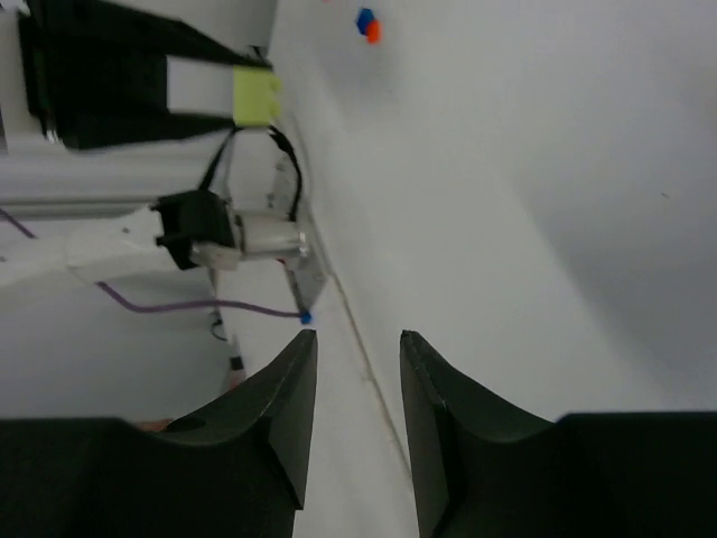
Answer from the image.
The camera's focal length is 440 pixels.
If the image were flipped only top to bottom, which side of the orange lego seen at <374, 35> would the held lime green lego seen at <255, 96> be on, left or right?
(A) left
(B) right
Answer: A
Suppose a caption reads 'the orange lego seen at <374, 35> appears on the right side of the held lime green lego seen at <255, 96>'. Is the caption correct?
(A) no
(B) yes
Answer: B
